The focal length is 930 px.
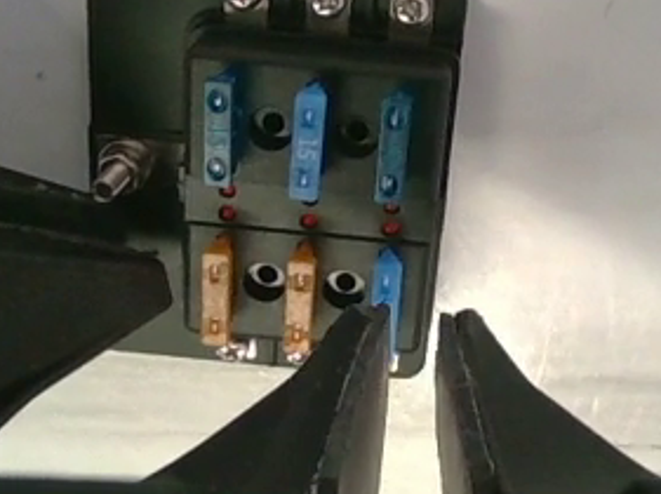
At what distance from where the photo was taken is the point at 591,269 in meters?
0.19

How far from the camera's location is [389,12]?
0.17m

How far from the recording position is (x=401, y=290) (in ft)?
0.61

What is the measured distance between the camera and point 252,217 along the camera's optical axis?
7.19 inches

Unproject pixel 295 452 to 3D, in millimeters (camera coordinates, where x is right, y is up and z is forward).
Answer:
(-3, -19, 86)

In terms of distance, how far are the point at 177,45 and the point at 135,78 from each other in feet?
0.04

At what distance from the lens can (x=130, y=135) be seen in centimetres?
18.7

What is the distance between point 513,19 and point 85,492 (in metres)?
0.15

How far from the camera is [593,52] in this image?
0.17 meters

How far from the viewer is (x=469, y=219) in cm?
19.1

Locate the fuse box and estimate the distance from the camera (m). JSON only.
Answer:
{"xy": [304, 172], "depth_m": 0.169}

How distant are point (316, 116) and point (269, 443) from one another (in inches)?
3.40

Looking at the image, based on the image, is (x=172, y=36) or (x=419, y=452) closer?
(x=172, y=36)

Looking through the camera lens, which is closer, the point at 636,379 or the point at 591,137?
the point at 591,137

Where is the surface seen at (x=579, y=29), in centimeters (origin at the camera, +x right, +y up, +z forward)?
(4.8, 4.2, 17.3)

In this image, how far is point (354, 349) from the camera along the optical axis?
0.12 m

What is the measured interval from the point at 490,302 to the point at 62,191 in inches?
3.54
